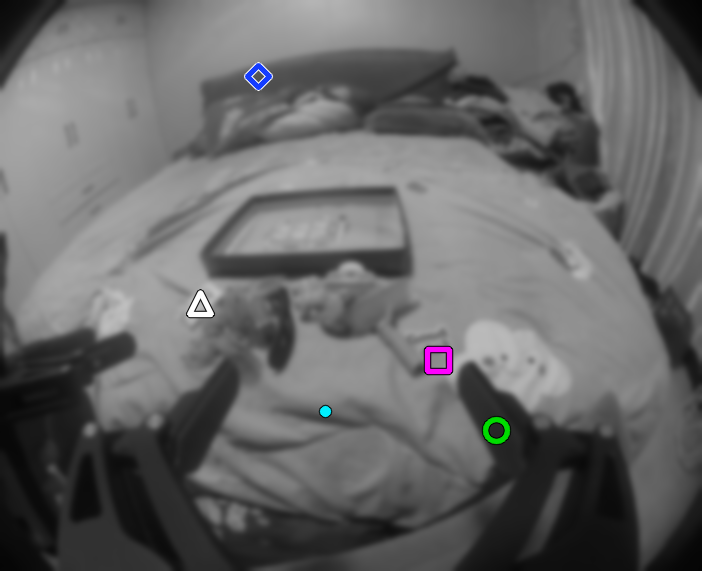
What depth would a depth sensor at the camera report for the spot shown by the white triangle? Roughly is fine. Roughly 0.32 metres
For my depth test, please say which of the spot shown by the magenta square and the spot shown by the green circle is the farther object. The spot shown by the magenta square
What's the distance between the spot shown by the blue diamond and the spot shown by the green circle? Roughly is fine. Roughly 2.51 metres
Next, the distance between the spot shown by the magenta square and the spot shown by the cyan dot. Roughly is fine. Roughly 0.12 metres
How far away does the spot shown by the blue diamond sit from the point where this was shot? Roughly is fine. Roughly 1.62 metres
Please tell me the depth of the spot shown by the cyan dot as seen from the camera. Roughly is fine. Roughly 0.22 metres
